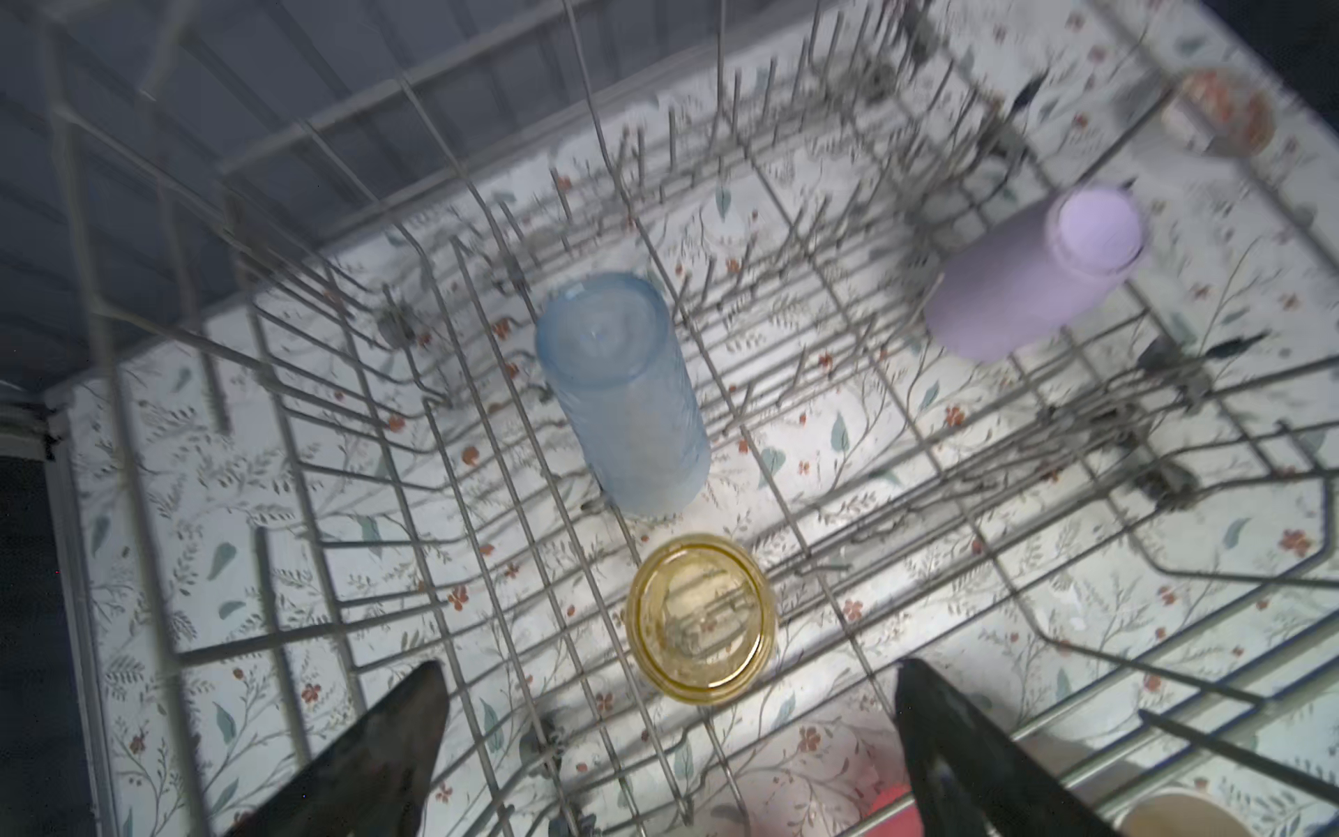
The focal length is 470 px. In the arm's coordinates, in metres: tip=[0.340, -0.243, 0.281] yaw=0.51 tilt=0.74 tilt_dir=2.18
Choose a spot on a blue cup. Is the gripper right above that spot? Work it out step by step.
Blue cup: at (607, 347)
Going straight down, the gripper lands at: (689, 624)
Error right in the picture ~ -0.035 m
Error up in the picture ~ 0.111 m
Picture right, in the arm's axes = (cos(yaw), sin(yaw)) = (cos(0.51), sin(0.51)) = (0.873, 0.488)
Picture up, in the arm's axes = (-sin(yaw), cos(yaw)) = (-0.488, 0.873)
Move = error right * picture right + error up * picture up = -0.035 * (0.873, 0.488) + 0.111 * (-0.488, 0.873) = (-0.085, 0.080) m
Target = tip + move = (0.340, -0.243) + (-0.085, 0.080) = (0.255, -0.163) m
Distance to move = sqrt((-0.085)**2 + 0.080**2) = 0.117 m
Lined up (within 0.02 m)? 0.117 >= 0.02, so no
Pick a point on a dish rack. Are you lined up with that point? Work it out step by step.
Dish rack: at (406, 376)
Going straight down, the gripper lands at: (689, 624)
Error right in the picture ~ -0.256 m
Error up in the picture ~ 0.172 m
Picture right, in the arm's axes = (cos(yaw), sin(yaw)) = (cos(0.51), sin(0.51)) = (0.873, 0.488)
Picture up, in the arm's axes = (-sin(yaw), cos(yaw)) = (-0.488, 0.873)
Move = error right * picture right + error up * picture up = -0.256 * (0.873, 0.488) + 0.172 * (-0.488, 0.873) = (-0.307, 0.025) m
Target = tip + move = (0.340, -0.243) + (-0.307, 0.025) = (0.033, -0.218) m
Distance to move = sqrt((-0.307)**2 + 0.025**2) = 0.308 m
Lined up (within 0.02 m)? 0.308 >= 0.02, so no
